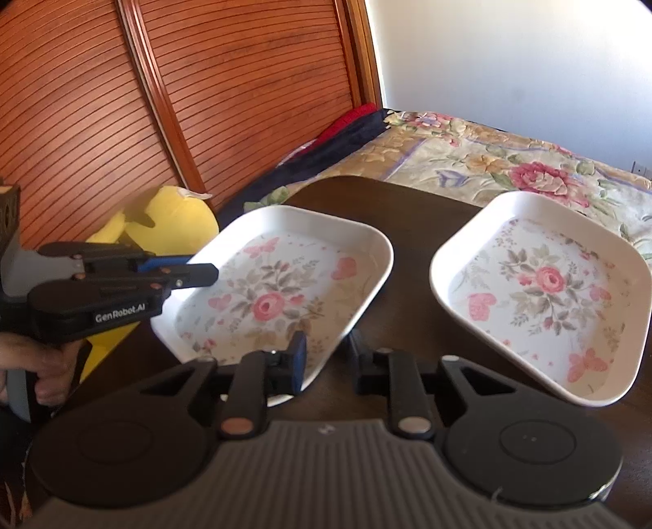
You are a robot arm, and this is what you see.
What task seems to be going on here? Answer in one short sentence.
Someone seems to be using hand-held grippers to handle the white floral trays.
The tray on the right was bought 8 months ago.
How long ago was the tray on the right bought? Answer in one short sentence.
It was bought 8 months ago.
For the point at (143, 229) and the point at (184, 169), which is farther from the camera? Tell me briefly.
It's the point at (184, 169).
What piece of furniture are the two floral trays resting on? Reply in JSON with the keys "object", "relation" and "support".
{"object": "two floral trays", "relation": "on", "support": "dark table"}
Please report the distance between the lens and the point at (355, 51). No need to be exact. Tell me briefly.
Its depth is about 34 inches.
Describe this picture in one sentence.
Two white trays with pink flower patterns sit on a dark brown table beside a bed with floral bedding, with black grippers in the foreground and a yellow object at the left.
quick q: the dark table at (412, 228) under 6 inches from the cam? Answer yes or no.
No.
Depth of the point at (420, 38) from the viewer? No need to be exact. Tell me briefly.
It's about 56 inches away.
